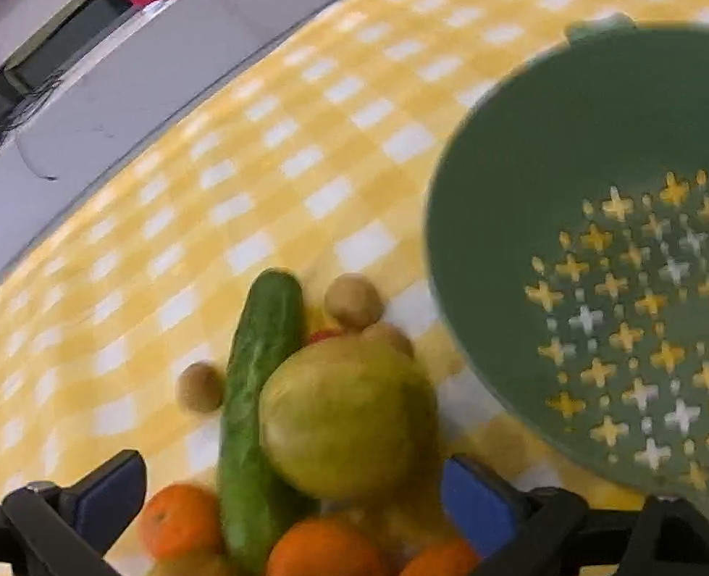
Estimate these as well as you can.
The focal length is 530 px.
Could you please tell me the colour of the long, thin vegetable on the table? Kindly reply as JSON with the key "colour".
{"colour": "green"}

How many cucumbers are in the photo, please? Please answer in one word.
One

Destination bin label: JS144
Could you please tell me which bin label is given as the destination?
JS144

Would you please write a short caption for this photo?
Robot gripper above produce on a checked tablecloth

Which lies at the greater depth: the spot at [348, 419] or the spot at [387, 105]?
the spot at [387, 105]

